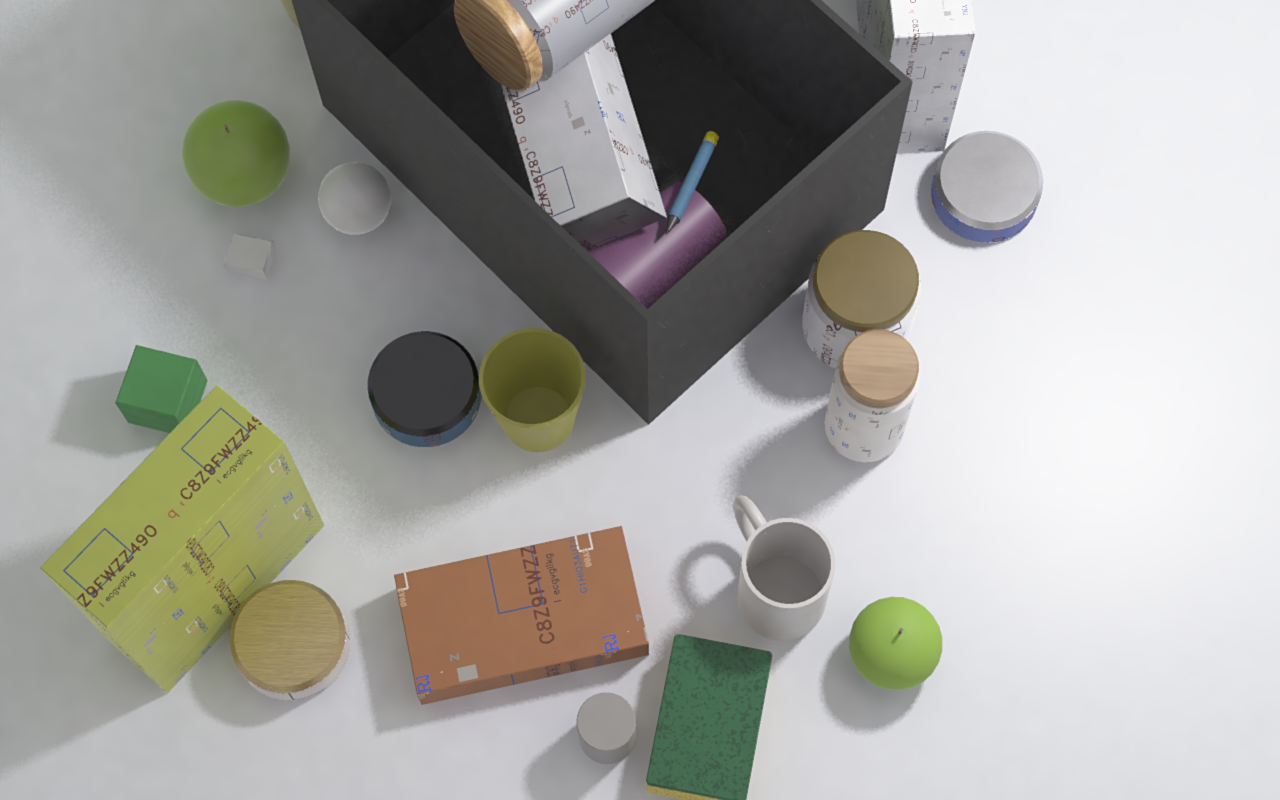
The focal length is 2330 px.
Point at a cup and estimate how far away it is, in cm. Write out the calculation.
Location: (533, 387)
Edge pixels: (504, 336), (569, 433)
Span in pixels = √((569 - 504)² + (433 - 336)²) = 117 px
Real span ≈ 8.6 cm
Depth = focal length · real span / span in pixels = 2330 · 8.6 / 117 = 171.3 cm
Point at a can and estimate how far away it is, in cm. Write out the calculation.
Location: (986, 186)
Edge pixels: (973, 240), (1000, 132)
Span in pixels = √((1000 - 973)² + (240 - 132)²) = 111 px
Real span ≈ 8.9 cm
Depth = focal length · real span / span in pixels = 2330 · 8.9 / 111 = 186.8 cm
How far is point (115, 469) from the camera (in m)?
1.78
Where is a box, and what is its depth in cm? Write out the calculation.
Location: (188, 538)
Edge pixels: (101, 632), (285, 443)
Span in pixels = √((285 - 101)² + (632 - 443)²) = 264 px
Real span ≈ 17.4 cm
Depth = focal length · real span / span in pixels = 2330 · 17.4 / 264 = 153.6 cm
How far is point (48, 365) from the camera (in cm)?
180.9
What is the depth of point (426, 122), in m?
1.67
